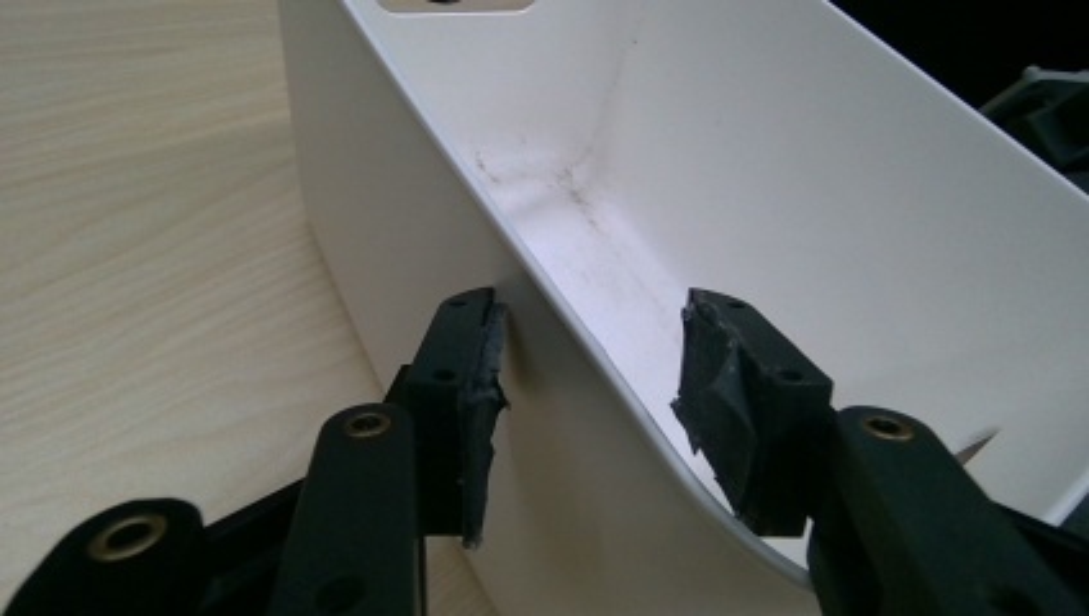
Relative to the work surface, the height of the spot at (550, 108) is 4.7 centimeters.
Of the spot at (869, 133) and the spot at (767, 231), the spot at (869, 133) is higher.
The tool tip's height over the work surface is 12.3 centimeters.
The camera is 21.2 centimeters above the work surface.
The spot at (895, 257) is 8.4 centimeters above the work surface.
